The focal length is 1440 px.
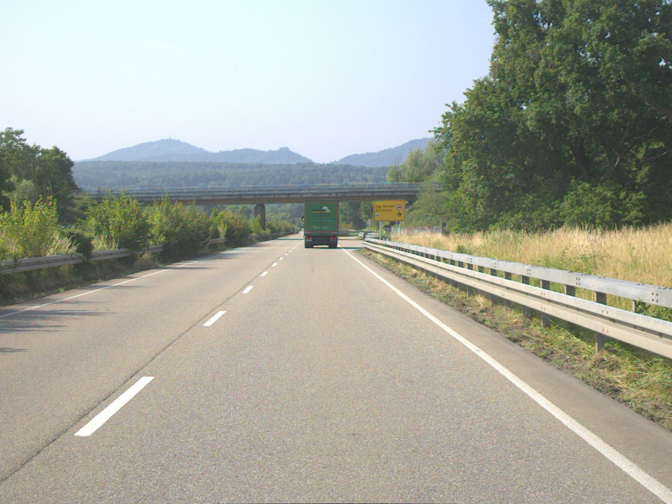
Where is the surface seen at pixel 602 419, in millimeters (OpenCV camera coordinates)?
(2173, 1361, 11756)

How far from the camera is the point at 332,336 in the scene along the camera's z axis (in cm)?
2066

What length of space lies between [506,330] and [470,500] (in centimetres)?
1466

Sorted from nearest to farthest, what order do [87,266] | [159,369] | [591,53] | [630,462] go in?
[630,462] < [159,369] < [87,266] < [591,53]

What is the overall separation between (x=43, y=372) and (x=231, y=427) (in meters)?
4.96

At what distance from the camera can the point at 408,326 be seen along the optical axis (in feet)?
74.9

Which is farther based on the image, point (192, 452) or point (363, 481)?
point (192, 452)

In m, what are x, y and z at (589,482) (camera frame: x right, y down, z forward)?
(1.56, 1.42, 8.90)

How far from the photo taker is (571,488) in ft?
28.2

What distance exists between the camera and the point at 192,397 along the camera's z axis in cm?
1321

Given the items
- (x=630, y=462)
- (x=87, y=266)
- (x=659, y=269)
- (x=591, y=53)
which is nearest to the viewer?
(x=630, y=462)

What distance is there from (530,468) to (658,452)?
1.16m

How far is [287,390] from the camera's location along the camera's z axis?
13841 mm

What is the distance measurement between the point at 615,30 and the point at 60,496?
242 ft

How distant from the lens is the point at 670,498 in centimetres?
836

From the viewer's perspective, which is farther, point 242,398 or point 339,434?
point 242,398

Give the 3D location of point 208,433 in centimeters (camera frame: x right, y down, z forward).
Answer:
(-97, 137, 1093)

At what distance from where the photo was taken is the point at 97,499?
818 centimetres

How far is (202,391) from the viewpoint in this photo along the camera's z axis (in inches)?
541

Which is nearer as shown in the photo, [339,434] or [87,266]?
[339,434]

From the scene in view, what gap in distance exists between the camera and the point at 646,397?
1350cm

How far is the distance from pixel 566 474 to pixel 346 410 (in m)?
3.47

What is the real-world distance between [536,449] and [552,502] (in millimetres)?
1943
